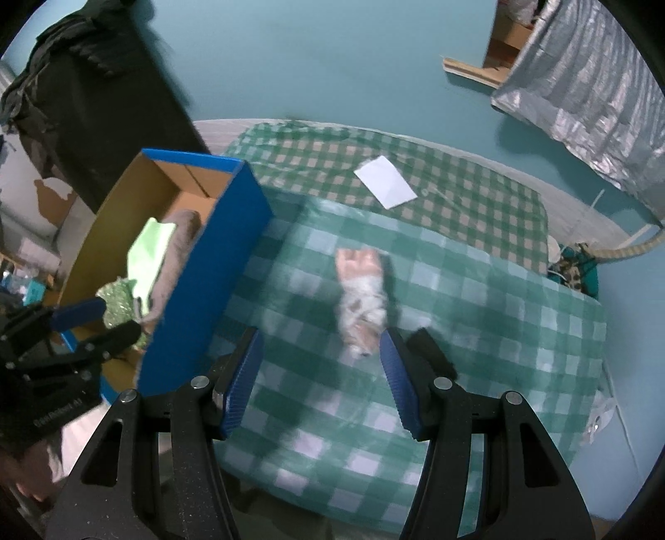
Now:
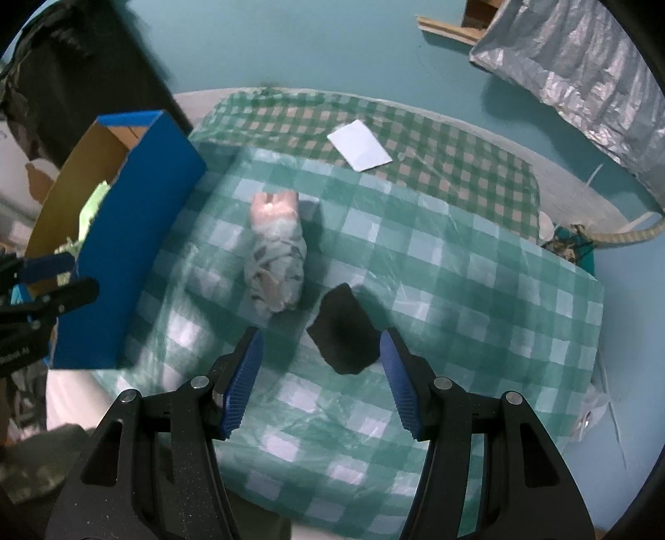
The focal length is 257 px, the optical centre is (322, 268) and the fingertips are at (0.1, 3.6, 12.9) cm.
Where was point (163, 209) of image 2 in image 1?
[237, 256]
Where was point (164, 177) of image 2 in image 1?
[241, 226]
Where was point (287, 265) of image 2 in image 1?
[381, 316]
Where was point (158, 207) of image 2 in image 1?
[234, 255]
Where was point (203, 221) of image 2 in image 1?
[278, 269]
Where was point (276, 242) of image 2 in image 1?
[369, 296]
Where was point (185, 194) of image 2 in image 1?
[253, 241]
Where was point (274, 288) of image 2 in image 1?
[371, 335]
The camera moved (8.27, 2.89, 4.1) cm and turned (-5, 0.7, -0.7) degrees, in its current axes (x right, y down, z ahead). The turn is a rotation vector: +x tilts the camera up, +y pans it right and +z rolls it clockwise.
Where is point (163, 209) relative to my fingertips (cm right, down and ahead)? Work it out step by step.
In image 1: (237, 256)
Lens distortion: too large to triangulate
Estimated depth ≈ 25.8 cm
Right of the camera ≈ -19.0 cm
Down from the camera ≈ -7.1 cm
Offset = (right, down, depth) − fingertips = (-19.0, -7.1, 25.8) − (0.1, 3.6, 12.9) = (-19.1, -10.7, 12.9) cm
Between the fingers? no
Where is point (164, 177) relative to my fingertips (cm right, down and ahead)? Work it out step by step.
In image 1: (241, 226)
Lens distortion: too large to triangulate
Estimated depth ≈ 23.9 cm
Right of the camera ≈ -17.9 cm
Down from the camera ≈ -10.4 cm
Offset = (right, down, depth) − fingertips = (-17.9, -10.4, 23.9) − (0.1, 3.6, 12.9) = (-18.0, -14.0, 11.0) cm
Between the fingers? no
